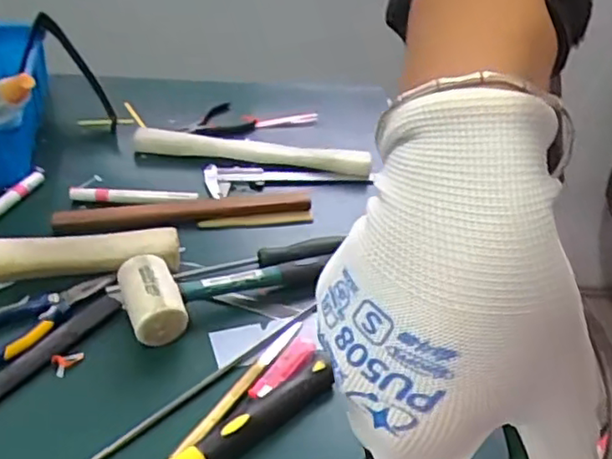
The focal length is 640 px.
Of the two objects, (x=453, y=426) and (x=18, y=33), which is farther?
(x=18, y=33)

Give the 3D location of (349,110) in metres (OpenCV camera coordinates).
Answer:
(0.063, -0.175, 0.946)

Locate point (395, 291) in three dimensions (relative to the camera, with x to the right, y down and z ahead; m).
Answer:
(0.027, 0.019, 0.195)

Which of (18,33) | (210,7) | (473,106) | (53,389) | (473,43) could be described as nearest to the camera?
(473,106)

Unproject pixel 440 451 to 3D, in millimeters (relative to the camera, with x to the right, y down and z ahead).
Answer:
(41, 68, 196)

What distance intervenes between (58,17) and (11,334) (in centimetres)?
58.2

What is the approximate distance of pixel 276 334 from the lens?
59.5cm

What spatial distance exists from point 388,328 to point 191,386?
40.1 centimetres

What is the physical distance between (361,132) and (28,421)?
0.610 m

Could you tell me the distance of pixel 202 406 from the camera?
0.528 meters

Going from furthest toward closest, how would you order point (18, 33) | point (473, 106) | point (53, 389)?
point (18, 33)
point (53, 389)
point (473, 106)

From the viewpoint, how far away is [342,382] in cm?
21.0

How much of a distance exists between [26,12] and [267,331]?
590 mm

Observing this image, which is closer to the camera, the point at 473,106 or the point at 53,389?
the point at 473,106

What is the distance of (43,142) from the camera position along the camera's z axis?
79.0 centimetres

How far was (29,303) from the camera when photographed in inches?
23.00

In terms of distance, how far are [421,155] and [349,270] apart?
0.046 metres

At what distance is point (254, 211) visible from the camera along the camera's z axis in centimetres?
72.5

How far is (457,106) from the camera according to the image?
0.184 m

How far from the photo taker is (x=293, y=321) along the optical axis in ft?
1.989

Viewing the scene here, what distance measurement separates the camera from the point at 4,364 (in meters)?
0.538

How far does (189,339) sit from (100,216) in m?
0.192

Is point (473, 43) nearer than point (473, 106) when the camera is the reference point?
No
